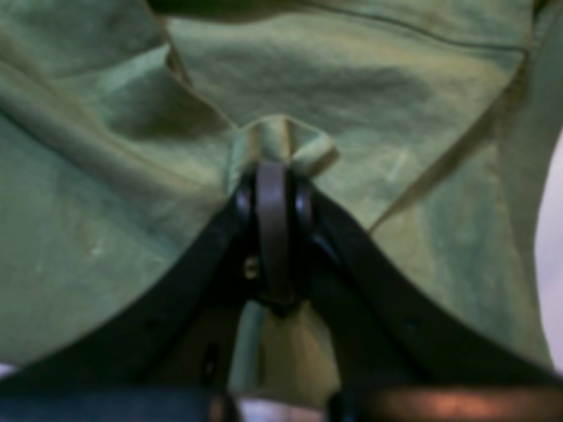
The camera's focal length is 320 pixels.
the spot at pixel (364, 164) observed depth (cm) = 10.9
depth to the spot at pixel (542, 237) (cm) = 11.0
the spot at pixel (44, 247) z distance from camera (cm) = 10.1
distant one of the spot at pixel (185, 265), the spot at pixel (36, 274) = spot at pixel (36, 274)
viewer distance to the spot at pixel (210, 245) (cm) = 7.4
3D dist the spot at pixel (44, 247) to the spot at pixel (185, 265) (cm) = 6.3
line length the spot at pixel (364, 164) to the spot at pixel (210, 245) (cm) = 6.1
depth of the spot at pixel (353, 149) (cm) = 11.0
